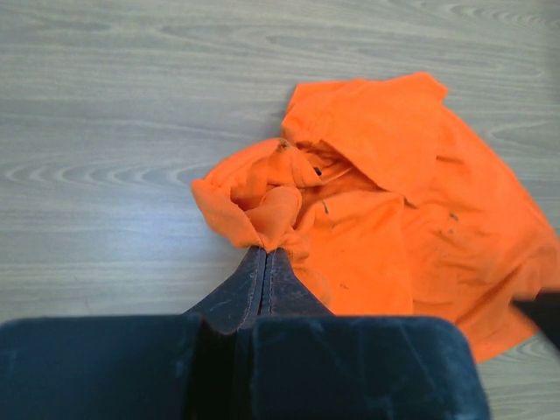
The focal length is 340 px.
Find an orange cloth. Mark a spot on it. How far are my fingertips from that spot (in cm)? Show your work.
Where the fingertips would meet: at (268, 252), depth ≈ 14.9 cm
Orange cloth: at (409, 222), depth ≈ 41.2 cm
Forward = object depth - fingertip depth = 41.2 - 14.9 = 26.3 cm
Right of the fingertips ≈ 15.8 cm
Down from the fingertips ≈ -0.7 cm
Distance = √(forward² + right² + down²) = √(26.3² + 15.8² + (-0.7)²) = 30.7 cm
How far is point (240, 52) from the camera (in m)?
0.392
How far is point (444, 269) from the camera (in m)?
0.418
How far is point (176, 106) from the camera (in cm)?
37.2
